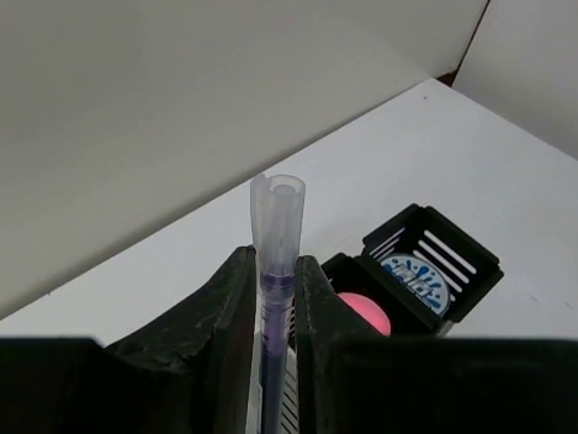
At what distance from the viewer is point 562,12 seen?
0.647 meters

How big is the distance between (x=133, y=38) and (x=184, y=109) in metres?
0.085

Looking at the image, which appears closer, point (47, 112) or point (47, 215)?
point (47, 112)

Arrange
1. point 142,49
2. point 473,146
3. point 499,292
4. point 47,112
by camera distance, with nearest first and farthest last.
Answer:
point 47,112
point 142,49
point 499,292
point 473,146

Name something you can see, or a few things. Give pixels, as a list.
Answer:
- clear-capped pen (277, 220)

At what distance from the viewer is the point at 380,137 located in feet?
2.039

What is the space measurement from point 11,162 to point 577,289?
52.3cm

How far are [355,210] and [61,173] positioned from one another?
296 mm

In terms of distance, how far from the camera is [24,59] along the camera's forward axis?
0.867 feet

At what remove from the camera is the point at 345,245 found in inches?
19.04

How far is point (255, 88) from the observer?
44.0 cm

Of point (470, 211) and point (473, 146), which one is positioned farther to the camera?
point (473, 146)

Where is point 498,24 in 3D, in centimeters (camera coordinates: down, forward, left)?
(-28.9, 71.2, -31.4)

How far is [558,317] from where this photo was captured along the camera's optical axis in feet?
1.528

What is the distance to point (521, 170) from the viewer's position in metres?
0.625

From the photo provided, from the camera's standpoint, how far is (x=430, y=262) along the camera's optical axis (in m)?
0.402

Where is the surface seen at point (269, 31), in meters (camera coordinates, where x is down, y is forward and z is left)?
(-0.156, 0.404, 0.016)

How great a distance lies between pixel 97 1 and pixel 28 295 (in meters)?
0.240
